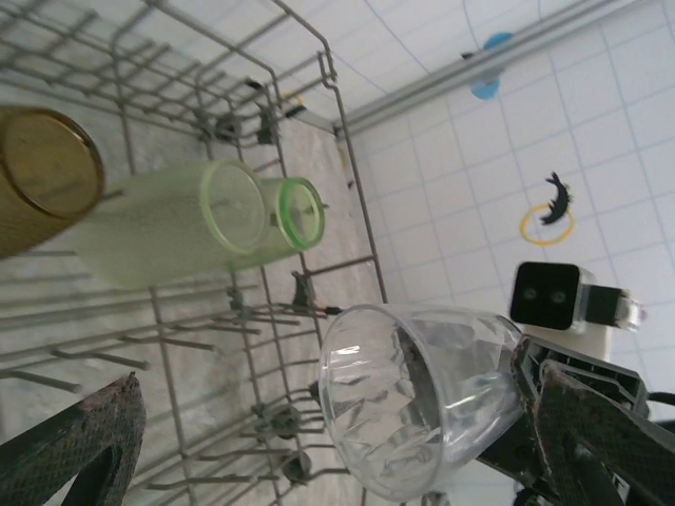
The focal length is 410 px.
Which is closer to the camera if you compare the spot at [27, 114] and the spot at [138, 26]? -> The spot at [27, 114].
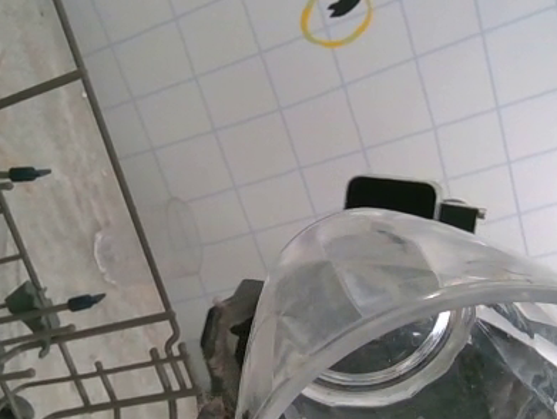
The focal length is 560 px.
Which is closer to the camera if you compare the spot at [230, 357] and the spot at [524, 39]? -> The spot at [230, 357].
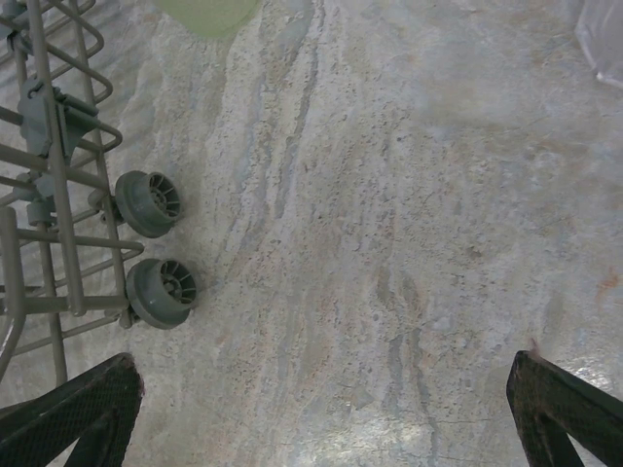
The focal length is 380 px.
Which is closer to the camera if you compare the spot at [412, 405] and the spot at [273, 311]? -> The spot at [412, 405].
